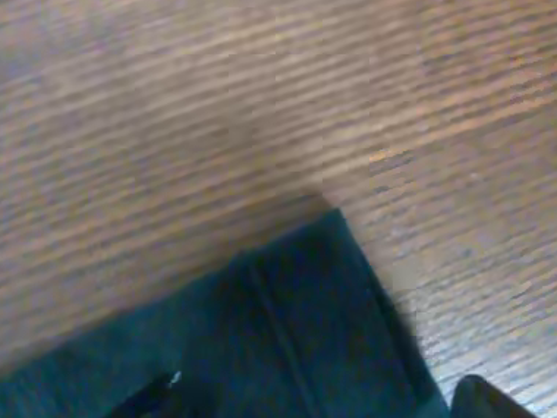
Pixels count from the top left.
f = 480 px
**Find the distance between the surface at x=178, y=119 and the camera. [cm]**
It's 11.0cm away.

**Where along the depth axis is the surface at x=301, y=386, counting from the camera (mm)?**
The camera is 103mm from the surface at x=301, y=386.

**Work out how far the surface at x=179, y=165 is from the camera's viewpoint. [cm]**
The surface at x=179, y=165 sits about 10.9cm away.

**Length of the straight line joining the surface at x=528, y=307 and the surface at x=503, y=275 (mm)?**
About 10mm, straight-line.

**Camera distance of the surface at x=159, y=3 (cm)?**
The camera is 11.2cm from the surface at x=159, y=3.

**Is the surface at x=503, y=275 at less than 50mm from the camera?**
no

